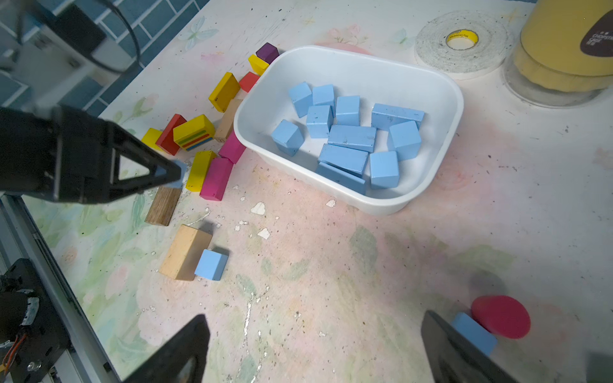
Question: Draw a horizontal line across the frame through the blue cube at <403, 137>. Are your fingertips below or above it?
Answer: below

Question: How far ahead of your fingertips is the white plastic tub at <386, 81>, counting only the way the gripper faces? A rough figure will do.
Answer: roughly 25 cm

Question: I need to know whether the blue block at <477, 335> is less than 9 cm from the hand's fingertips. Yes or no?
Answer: no

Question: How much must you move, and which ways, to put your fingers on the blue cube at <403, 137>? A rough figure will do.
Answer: right 11 cm, up 3 cm and forward 19 cm

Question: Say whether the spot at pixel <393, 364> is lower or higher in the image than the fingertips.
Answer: lower

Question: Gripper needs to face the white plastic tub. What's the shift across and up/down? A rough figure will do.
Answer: right 10 cm and up 9 cm

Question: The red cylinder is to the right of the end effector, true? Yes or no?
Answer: yes

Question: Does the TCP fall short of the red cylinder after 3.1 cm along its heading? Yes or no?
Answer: yes

